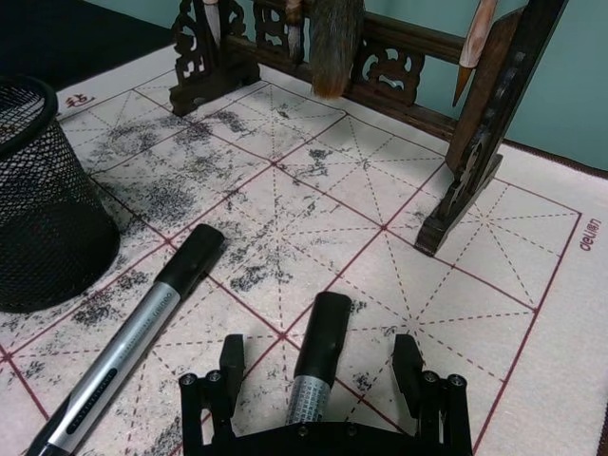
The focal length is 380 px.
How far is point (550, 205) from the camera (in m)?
0.260
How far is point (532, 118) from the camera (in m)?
0.297
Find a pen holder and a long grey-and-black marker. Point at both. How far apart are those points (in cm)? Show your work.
Pen holder: pixel (38, 199), depth ≈ 17.3 cm
Long grey-and-black marker: pixel (134, 336), depth ≈ 18.1 cm
Offset across the image ≈ 7.8 cm
Depth offset = 18.1 - 17.3 = 0.8 cm
Total distance = √(offset across the image² + depth offset²) = √(7.8² + 0.8²) = 7.8 cm
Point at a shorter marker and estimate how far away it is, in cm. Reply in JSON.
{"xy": [318, 356], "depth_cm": 17.1}
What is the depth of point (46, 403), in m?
0.173
